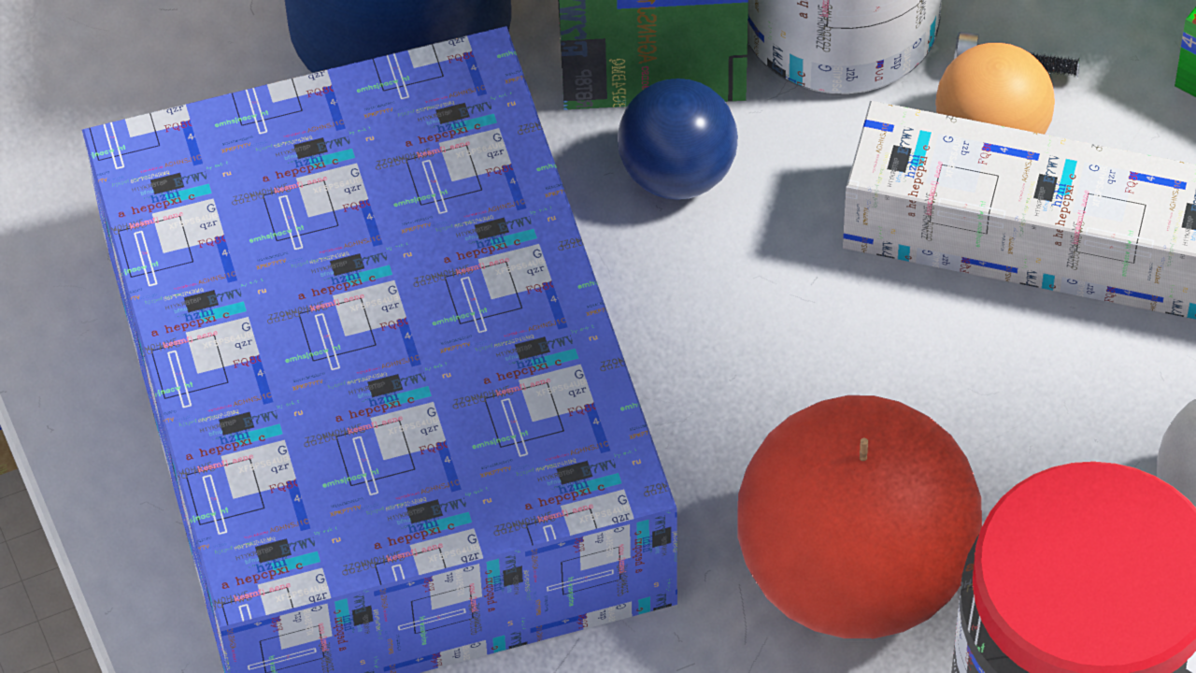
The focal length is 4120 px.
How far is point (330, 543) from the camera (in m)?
1.341
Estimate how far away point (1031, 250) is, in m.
1.451
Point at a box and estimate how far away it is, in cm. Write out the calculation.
Pixel: (382, 366)
Edges: (308, 74), (469, 659)
Apparent size = √((469 - 308)² + (659 - 74)²) = 607 px
Real size ≈ 21.7 cm
Distance = focal length · real size / apparent size = 4120 · 21.7 / 607 = 147.3 cm
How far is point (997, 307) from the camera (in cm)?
146.6
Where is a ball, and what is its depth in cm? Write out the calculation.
Pixel: (677, 138)
Edges: (635, 96), (720, 181)
Apparent size = √((720 - 635)² + (181 - 96)²) = 120 px
Real size ≈ 4.3 cm
Distance = focal length · real size / apparent size = 4120 · 4.3 / 120 = 147.6 cm
